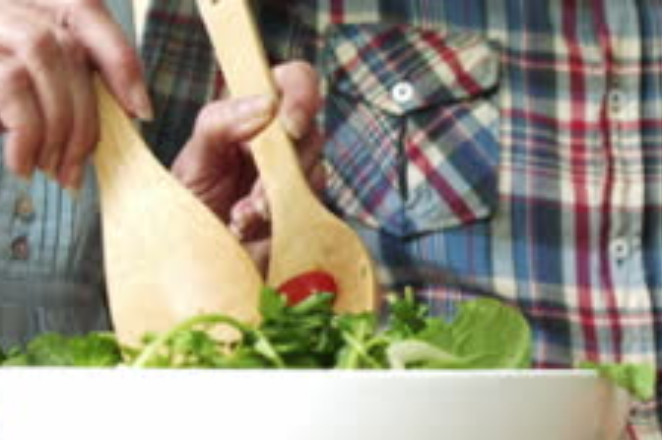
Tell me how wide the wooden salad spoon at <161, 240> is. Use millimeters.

55

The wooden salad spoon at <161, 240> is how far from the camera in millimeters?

1124

